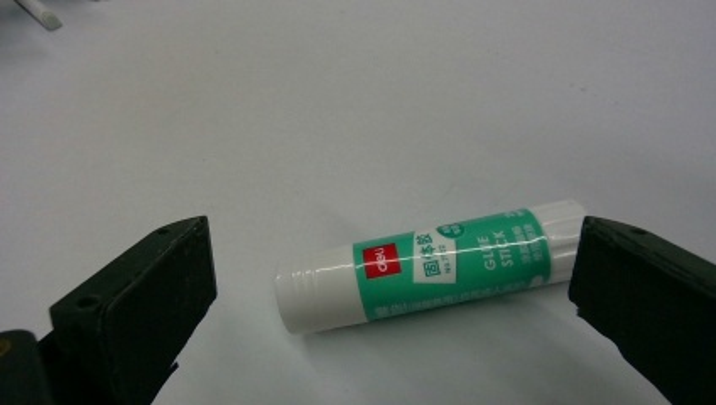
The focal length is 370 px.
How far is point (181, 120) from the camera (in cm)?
20.8
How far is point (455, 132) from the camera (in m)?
0.17
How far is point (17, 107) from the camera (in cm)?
24.8
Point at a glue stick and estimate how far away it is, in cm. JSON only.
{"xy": [446, 265], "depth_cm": 11.0}
